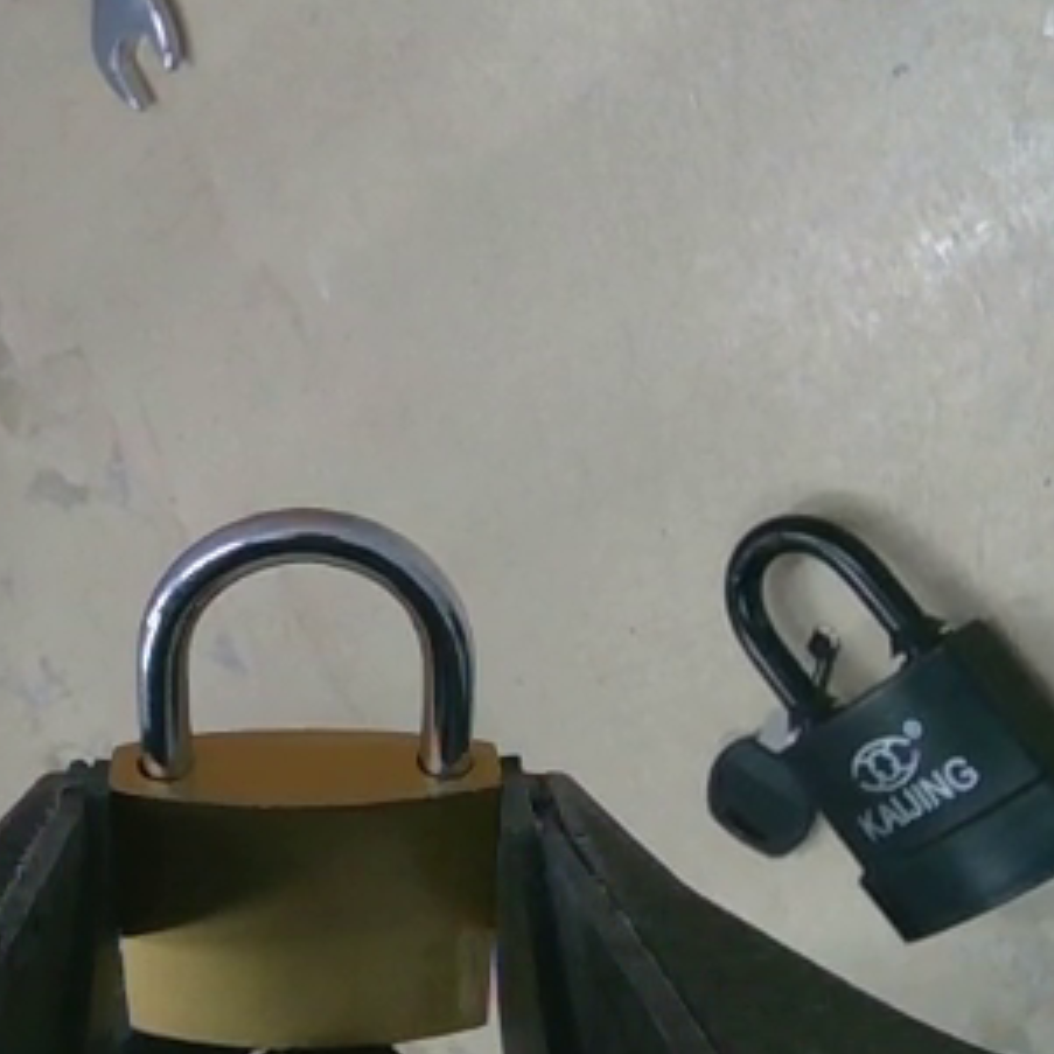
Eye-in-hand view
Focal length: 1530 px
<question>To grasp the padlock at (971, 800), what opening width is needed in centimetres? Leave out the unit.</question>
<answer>5.3</answer>
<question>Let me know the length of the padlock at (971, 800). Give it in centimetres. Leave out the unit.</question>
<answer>8.7</answer>
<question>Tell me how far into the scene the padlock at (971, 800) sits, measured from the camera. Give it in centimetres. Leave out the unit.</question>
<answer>29.3</answer>
